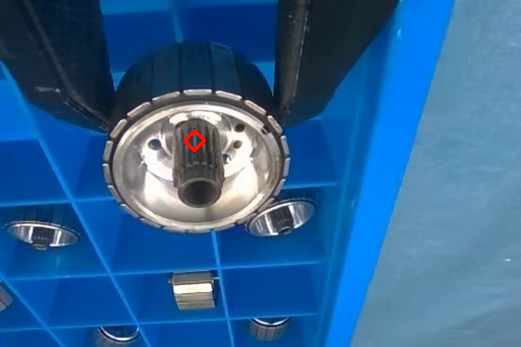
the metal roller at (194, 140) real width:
3.6 centimetres
